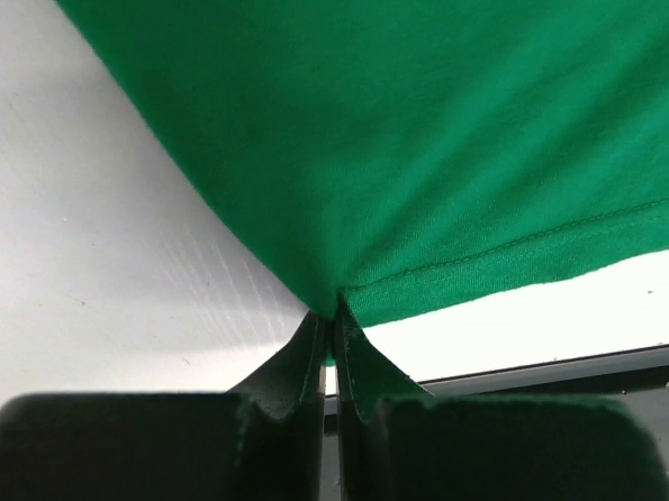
Estimate depth: the green t-shirt near <423, 135>.
[1] 57 millimeters [2] 108 millimeters [3] 30 millimeters [4] 204 millimeters
2
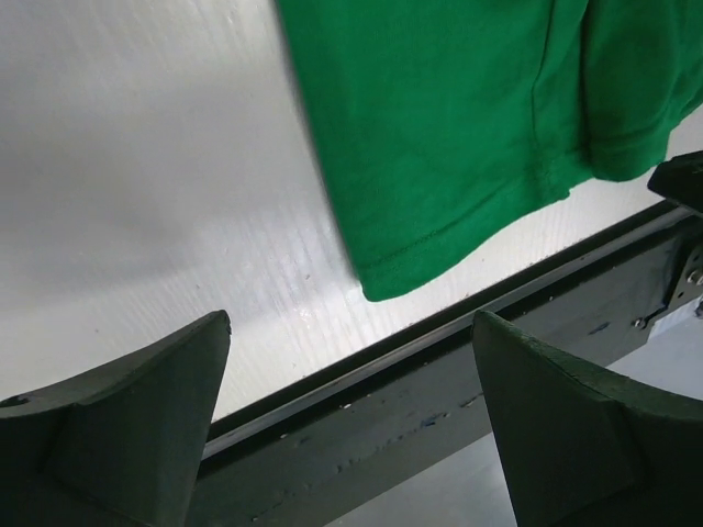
Estimate depth: the surface at <230, 201>.
[1] 32 millimeters [2] 156 millimeters [3] 15 millimeters [4] 71 millimeters
2
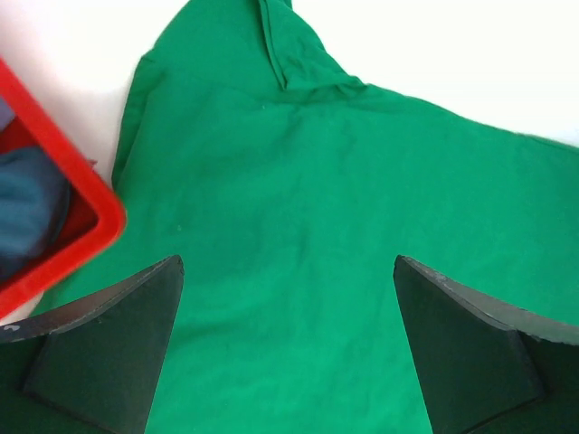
Estimate depth: the green t-shirt near <317, 182>.
[1] 126 millimeters [2] 197 millimeters [3] 308 millimeters
3
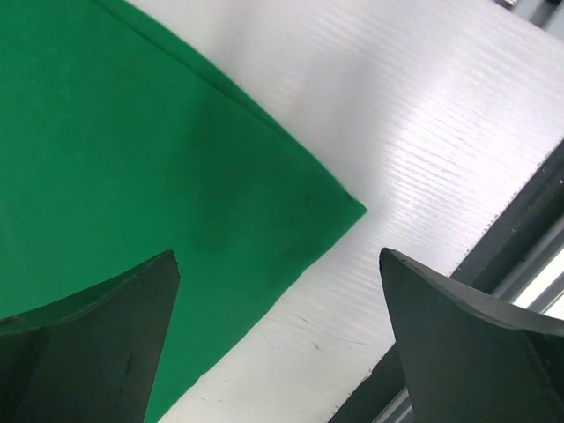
Estimate depth: the green t-shirt near <133, 159>.
[1] 197 millimeters [2] 405 millimeters [3] 96 millimeters
1
